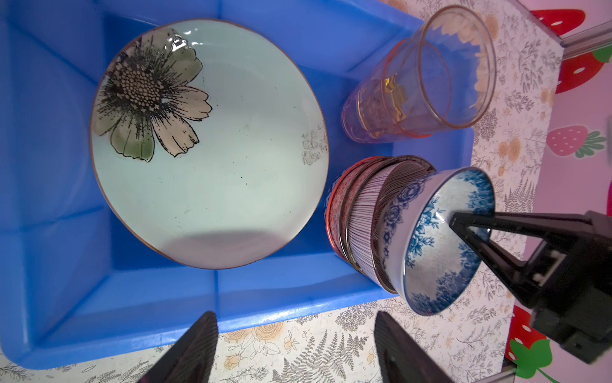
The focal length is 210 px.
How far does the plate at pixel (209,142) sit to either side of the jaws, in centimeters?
7.9 centimeters left
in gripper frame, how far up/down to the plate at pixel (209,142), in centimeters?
4.4 centimeters up
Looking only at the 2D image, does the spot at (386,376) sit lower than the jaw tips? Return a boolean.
true
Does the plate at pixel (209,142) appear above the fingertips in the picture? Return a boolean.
true
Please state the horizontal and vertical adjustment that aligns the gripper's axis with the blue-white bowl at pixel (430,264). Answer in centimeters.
13.2 centimeters right and 5.7 centimeters down
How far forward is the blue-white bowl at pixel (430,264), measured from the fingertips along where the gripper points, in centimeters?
roughly 9.7 centimeters
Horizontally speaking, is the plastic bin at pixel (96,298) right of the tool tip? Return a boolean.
false
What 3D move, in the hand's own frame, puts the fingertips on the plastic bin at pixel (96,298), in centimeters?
15.4 centimeters left, 4.9 centimeters down and 5.7 centimeters forward
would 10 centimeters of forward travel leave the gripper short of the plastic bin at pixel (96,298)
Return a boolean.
false
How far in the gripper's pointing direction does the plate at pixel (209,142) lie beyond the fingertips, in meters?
roughly 0.139 meters
